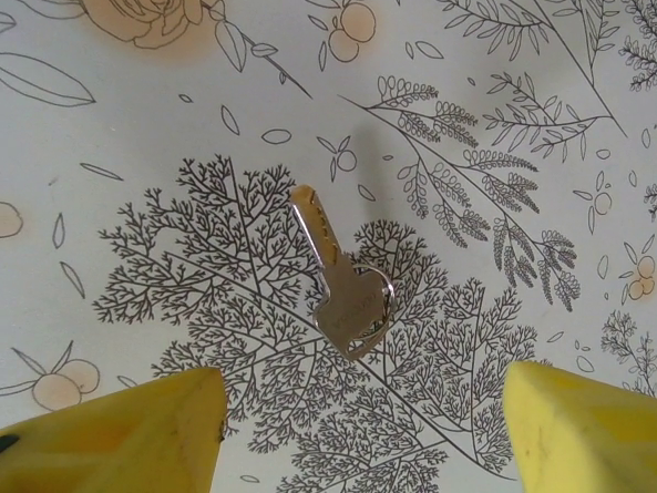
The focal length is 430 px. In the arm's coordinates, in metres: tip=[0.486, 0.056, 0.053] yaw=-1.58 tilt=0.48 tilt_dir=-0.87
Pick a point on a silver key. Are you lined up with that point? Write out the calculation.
Silver key: pixel (340, 289)
Spot straight below the gripper: (322, 332)
Gap right in the image ≈ 0.005 m
Gap up in the image ≈ 0.012 m
Image right, in the arm's axes = (cos(yaw), sin(yaw)) = (cos(-1.58), sin(-1.58)) = (-0.009, -1.000)
Image up, in the arm's axes = (-sin(yaw), cos(yaw)) = (1.000, -0.009)
Move = gap right × image right + gap up × image up = 0.005 × (-0.009, -1.000) + 0.012 × (1.000, -0.009) = (0.012, -0.005) m
Goal = tip + move = (0.486, 0.056) + (0.012, -0.005) = (0.498, 0.051) m
Distance to move = √(0.012² + (-0.005)²) = 0.013 m
Lined up (within 0.02 m)? 0.013 < 0.02, so yes
